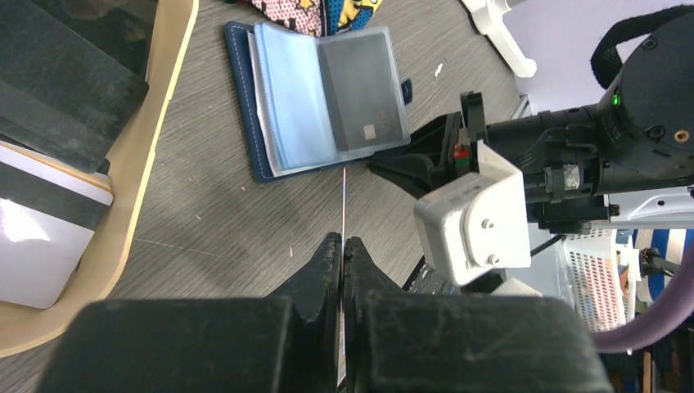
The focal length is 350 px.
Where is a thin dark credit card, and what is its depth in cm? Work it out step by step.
Location: (362, 93)
Edge pixels: (352, 37), (372, 146)
Size in the image = √((372 - 352)² + (146 - 37)²) = 111 px
Actual size ≈ 8.8 cm
Depth = focal length × actual size / size in the image = 350 × 8.8 / 111 = 27.7 cm
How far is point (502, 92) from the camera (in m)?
0.597
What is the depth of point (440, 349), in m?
0.031
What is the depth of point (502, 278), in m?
0.168
